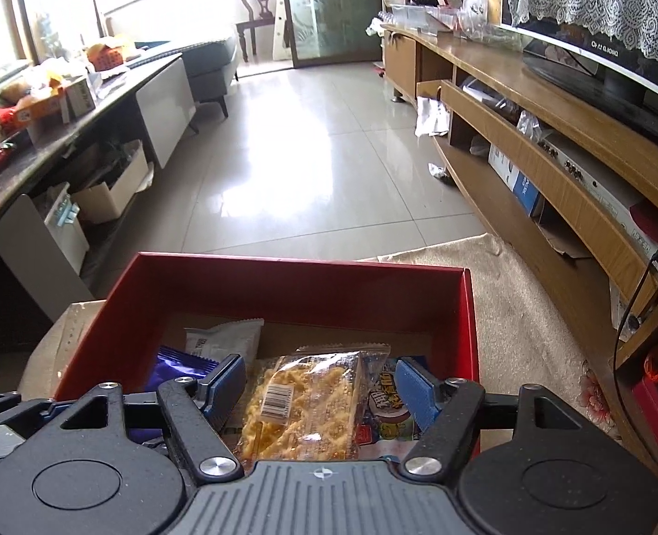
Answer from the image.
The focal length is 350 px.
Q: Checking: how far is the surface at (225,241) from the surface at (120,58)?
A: About 136.3 centimeters
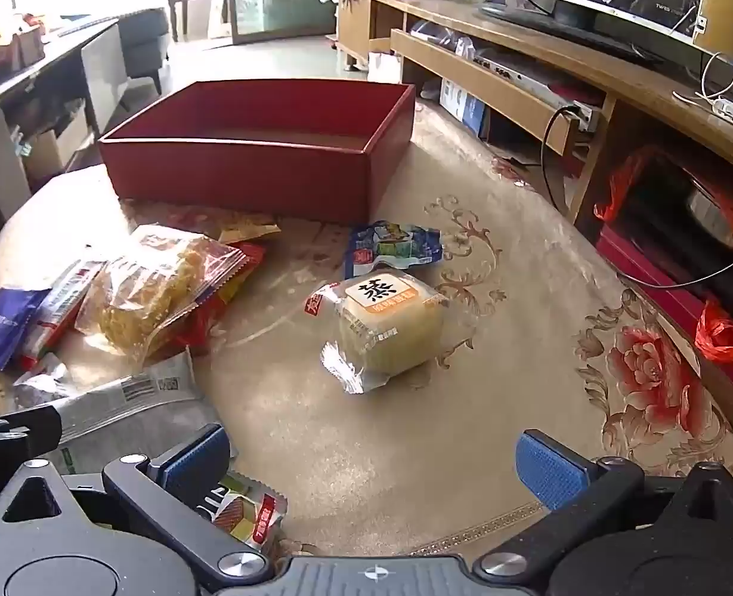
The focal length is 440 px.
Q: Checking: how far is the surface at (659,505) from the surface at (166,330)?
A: About 25.5 centimeters
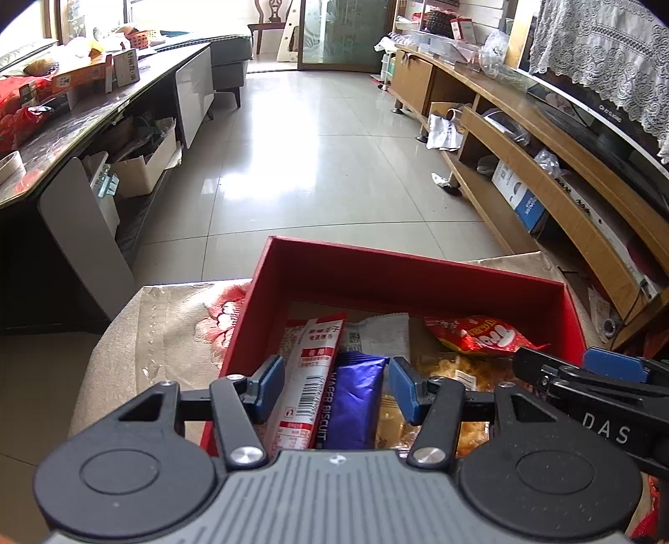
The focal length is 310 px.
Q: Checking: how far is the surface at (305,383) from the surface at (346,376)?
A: About 3.0 centimeters
